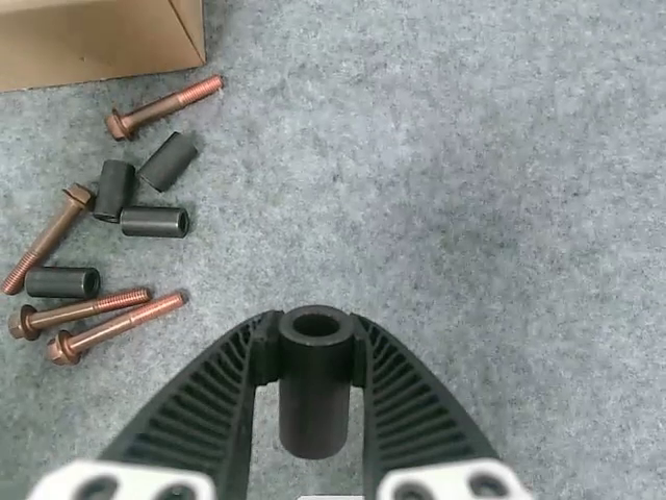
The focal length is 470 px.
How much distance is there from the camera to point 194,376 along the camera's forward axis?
10.2 cm

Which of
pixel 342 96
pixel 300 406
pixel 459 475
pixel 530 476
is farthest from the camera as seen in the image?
pixel 342 96

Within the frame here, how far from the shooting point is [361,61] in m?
0.303

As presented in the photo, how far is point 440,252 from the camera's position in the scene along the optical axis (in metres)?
0.275

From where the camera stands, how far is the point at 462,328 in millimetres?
265

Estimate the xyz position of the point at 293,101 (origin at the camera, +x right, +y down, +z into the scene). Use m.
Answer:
(-0.022, -0.090, 0.298)

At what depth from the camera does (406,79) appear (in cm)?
29.9

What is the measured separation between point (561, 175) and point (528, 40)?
0.093m

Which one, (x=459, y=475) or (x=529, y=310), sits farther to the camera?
(x=529, y=310)

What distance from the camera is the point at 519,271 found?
271 mm

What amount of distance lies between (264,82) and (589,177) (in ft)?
0.676

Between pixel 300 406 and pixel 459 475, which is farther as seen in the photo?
pixel 300 406

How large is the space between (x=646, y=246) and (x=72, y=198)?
327mm

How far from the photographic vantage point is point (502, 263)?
0.894 feet

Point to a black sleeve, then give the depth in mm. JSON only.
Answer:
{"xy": [307, 401], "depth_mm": 125}

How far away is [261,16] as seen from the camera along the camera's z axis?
0.312m

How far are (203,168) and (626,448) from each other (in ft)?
0.928

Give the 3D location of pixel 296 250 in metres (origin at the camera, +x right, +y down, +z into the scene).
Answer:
(-0.019, 0.004, 0.278)
